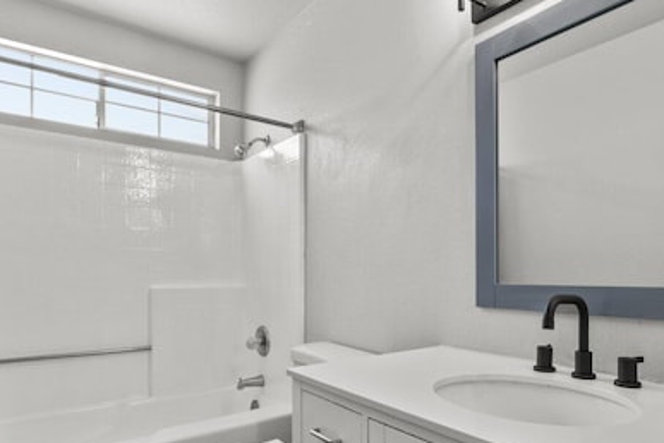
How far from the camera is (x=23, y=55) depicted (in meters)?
2.76

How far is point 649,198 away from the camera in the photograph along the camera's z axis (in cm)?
101

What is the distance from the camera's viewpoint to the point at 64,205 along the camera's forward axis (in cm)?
267

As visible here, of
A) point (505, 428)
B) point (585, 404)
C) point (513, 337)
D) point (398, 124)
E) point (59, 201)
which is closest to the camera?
point (505, 428)

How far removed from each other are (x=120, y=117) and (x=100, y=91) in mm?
160

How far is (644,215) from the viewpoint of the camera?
1.02 meters

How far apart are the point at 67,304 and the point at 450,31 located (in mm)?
2275

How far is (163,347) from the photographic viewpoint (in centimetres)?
280

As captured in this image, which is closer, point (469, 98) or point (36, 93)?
point (469, 98)

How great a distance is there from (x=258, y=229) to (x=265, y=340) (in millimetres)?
657

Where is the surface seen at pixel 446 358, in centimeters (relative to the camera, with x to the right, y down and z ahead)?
(34, 40, 131)

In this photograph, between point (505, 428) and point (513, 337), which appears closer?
point (505, 428)

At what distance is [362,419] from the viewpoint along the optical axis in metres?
0.95

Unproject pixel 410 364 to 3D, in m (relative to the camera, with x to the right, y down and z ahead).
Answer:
(0.22, 0.39, 1.22)

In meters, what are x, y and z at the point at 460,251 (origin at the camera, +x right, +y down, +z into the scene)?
(0.42, 0.10, 1.49)

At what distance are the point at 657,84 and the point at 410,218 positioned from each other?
884mm

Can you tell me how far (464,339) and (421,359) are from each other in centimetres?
23

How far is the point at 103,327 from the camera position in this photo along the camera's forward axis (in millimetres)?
2674

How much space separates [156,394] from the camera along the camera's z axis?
2719 mm

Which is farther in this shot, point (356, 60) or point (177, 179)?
point (177, 179)

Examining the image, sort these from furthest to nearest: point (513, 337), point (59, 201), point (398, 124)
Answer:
point (59, 201) → point (398, 124) → point (513, 337)

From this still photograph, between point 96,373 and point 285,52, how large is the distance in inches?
78.1

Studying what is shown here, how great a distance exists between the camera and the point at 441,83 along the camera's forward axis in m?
1.62
